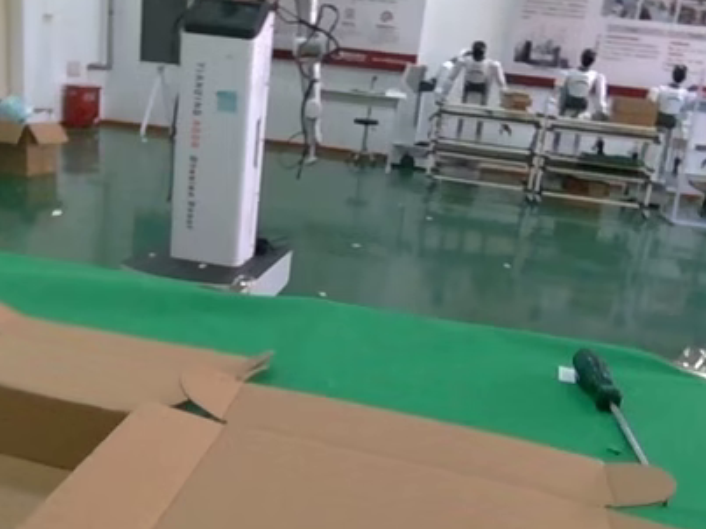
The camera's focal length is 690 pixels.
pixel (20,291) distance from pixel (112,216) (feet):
11.2
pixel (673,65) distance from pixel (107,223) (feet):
15.6
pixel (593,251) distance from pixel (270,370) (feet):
13.5
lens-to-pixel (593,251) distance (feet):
14.5
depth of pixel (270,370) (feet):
2.1
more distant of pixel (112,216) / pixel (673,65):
pixel (673,65)
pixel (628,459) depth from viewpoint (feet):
1.8
